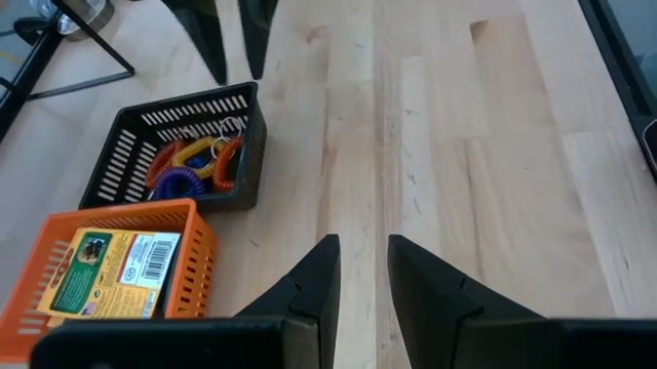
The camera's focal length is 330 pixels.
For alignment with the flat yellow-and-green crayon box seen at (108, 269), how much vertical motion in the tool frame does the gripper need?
9.0 cm down.
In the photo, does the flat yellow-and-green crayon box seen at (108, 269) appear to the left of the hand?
Yes.
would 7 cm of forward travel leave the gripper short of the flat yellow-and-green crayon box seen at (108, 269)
Yes.
